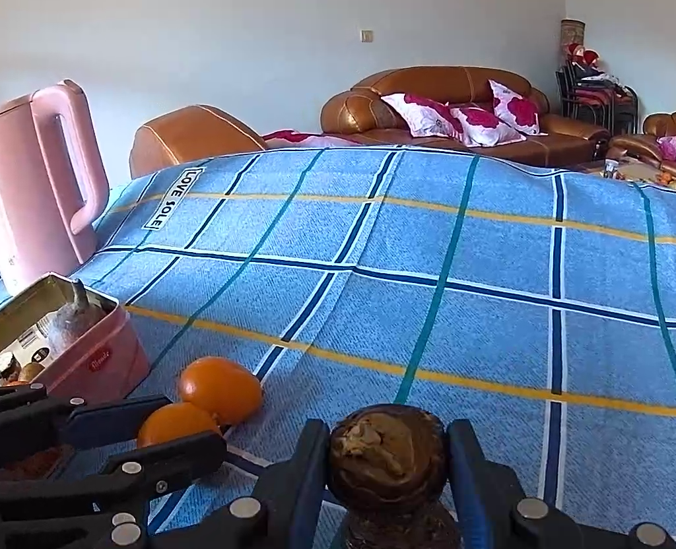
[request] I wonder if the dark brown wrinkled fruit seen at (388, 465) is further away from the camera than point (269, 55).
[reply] No.
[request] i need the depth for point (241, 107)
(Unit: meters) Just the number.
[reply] 2.25
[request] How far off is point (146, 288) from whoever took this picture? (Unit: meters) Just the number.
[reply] 0.32
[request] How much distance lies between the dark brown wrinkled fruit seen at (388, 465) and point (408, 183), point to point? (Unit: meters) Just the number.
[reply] 0.28
